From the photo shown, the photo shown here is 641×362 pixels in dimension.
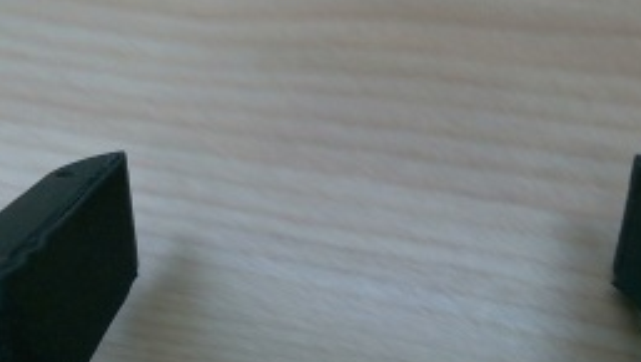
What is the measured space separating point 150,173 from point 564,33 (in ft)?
0.323

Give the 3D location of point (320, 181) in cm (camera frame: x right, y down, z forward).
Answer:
(0.0, 0.0, 11.1)

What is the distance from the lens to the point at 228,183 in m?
0.112

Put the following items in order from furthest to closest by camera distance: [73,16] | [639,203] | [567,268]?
[73,16] → [567,268] → [639,203]

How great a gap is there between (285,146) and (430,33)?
0.144 ft

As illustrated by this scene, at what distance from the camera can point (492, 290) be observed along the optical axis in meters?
0.101

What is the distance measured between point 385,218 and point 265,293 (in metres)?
0.027

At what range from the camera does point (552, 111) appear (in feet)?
0.378

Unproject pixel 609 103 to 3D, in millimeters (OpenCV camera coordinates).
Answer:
(63, -17, 115)

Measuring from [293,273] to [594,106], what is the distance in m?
0.073

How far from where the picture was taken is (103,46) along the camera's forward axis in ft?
0.420

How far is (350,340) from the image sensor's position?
0.324 ft

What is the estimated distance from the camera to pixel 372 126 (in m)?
0.115

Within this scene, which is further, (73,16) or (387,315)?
(73,16)

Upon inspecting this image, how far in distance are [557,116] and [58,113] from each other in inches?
4.32

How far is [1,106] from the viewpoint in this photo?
123 millimetres

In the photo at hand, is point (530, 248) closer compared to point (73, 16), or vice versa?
point (530, 248)

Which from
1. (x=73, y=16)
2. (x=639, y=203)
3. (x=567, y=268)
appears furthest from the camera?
(x=73, y=16)

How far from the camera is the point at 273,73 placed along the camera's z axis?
4.81 inches

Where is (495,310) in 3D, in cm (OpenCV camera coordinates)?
(3.2, 2.3, 10.0)

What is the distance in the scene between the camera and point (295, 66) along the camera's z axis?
0.123 metres

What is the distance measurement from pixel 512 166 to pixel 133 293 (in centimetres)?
7.9

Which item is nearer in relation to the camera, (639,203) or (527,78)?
(639,203)
